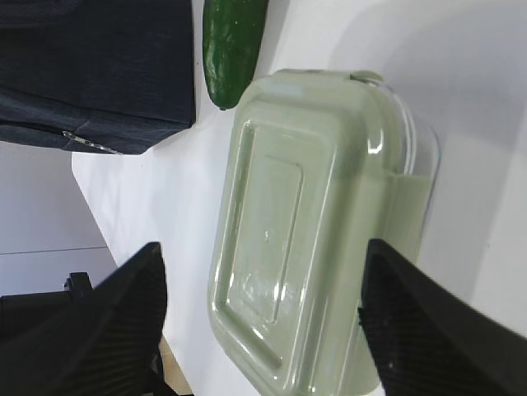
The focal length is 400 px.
1. Tell me if the tool tip is pointed at the lunch box near (305, 223) with no more than 0.8 cm of miss. Write 1 for yes and 0 for no.
0
2. Moving forward 6.4 cm along where it's aimed, does the hand stay short of the lunch box near (305, 223)? Write 1 for yes and 0 for no.
0
